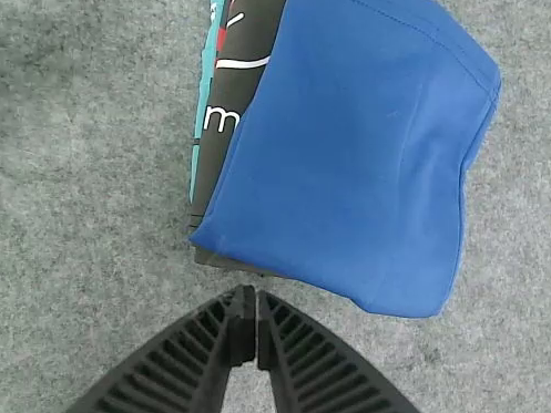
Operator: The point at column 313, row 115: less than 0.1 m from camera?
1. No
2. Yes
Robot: 1.
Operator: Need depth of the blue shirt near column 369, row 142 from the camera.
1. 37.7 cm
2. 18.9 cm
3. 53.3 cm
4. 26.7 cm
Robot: 4.
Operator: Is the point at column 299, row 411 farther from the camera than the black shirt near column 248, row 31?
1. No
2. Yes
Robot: 1.
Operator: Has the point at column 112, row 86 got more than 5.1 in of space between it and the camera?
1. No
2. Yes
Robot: 2.
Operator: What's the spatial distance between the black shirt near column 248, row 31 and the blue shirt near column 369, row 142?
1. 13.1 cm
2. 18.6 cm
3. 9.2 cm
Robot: 3.
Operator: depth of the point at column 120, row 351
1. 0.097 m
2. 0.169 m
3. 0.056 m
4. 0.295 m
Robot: 4.
